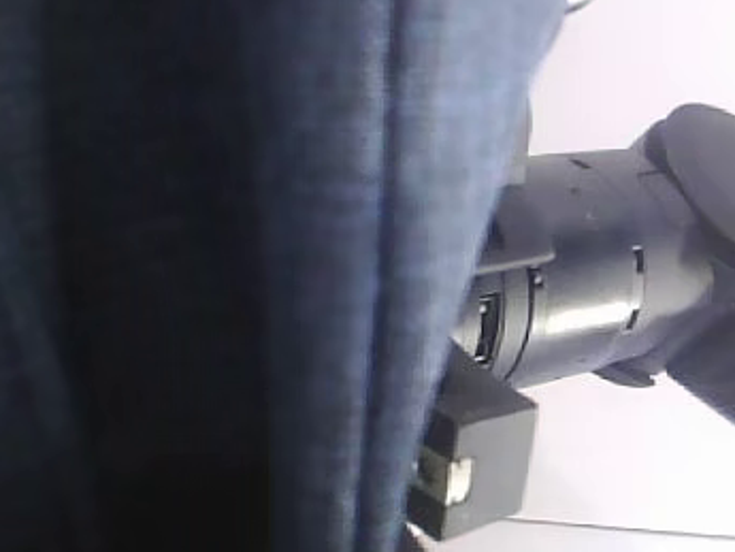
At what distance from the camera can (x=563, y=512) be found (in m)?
0.812

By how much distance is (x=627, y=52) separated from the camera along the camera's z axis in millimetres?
739

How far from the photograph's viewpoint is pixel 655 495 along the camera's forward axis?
0.786 metres

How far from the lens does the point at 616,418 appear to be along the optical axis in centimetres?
77.8

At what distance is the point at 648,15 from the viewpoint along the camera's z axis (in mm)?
728
